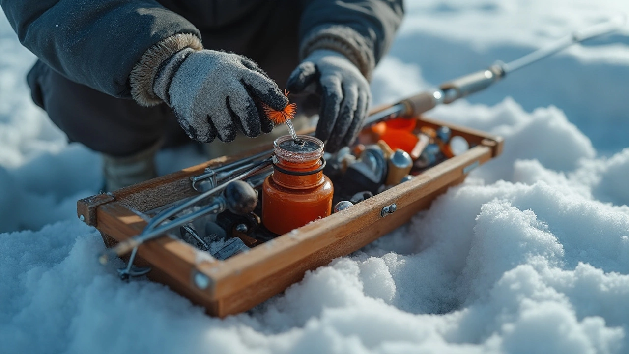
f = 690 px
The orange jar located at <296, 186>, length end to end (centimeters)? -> 10.8 centimetres
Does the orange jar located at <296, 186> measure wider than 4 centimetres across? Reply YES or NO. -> YES
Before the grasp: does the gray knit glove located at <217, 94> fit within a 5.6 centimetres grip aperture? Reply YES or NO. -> NO
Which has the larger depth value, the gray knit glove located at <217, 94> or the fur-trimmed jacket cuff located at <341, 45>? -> the fur-trimmed jacket cuff
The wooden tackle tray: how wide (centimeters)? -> 14.3 centimetres
